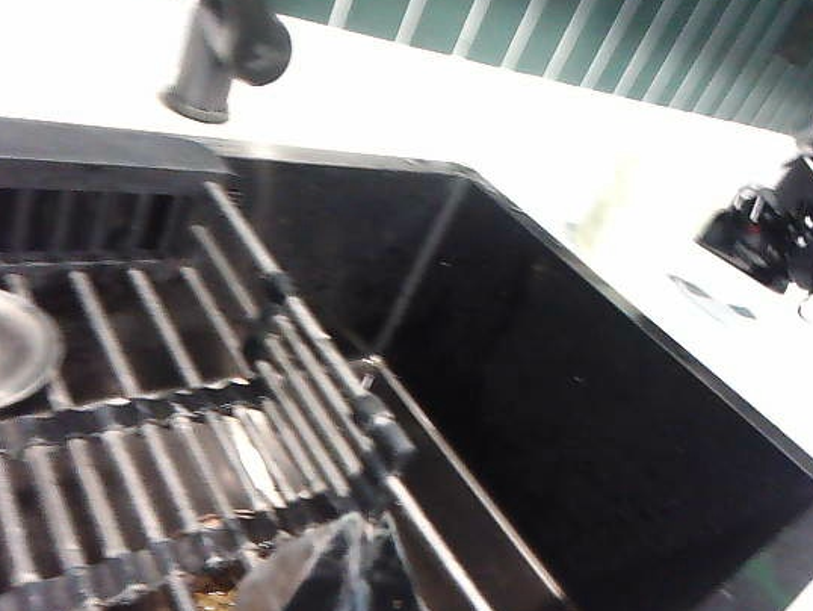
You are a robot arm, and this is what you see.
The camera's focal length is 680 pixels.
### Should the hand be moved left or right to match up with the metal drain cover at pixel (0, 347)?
left

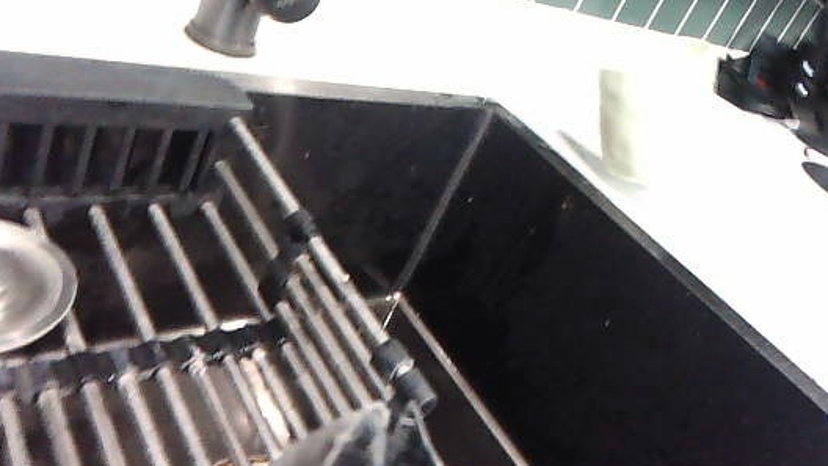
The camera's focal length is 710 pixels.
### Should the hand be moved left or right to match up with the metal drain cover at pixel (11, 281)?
left

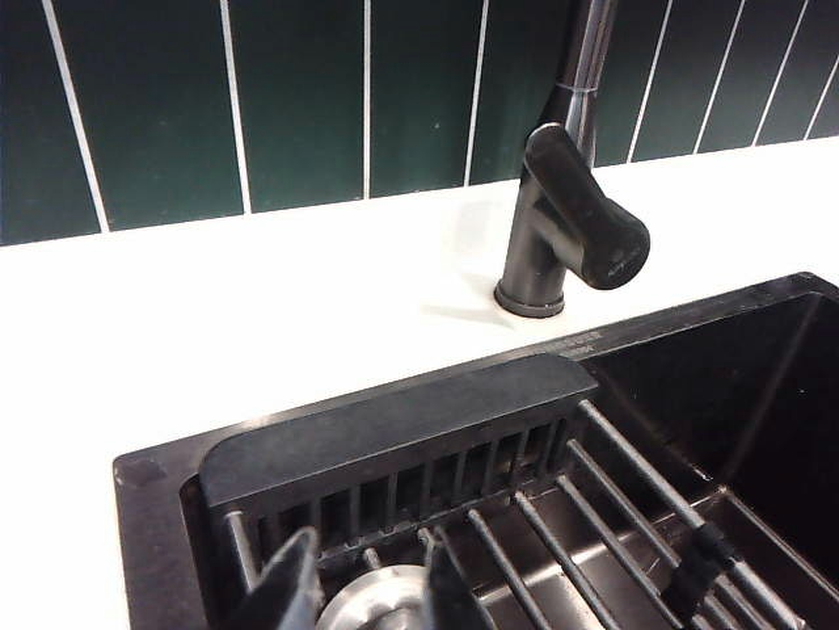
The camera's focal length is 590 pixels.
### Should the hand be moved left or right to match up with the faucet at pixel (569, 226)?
right

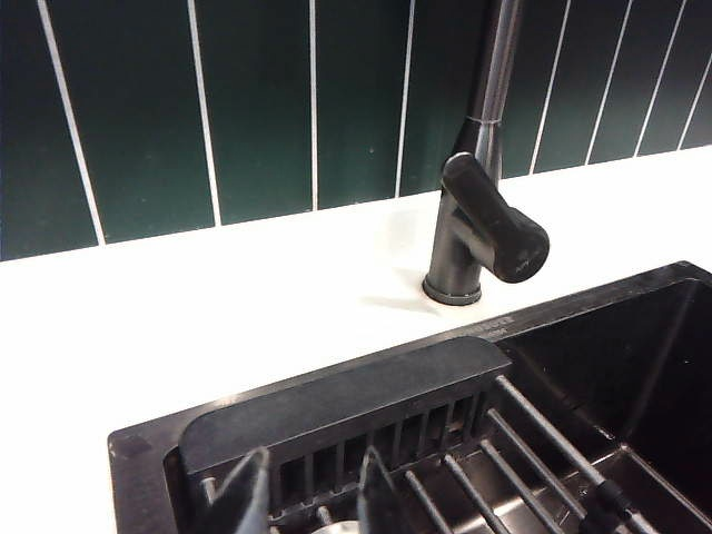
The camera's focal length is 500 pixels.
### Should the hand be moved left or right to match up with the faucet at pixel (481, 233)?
right

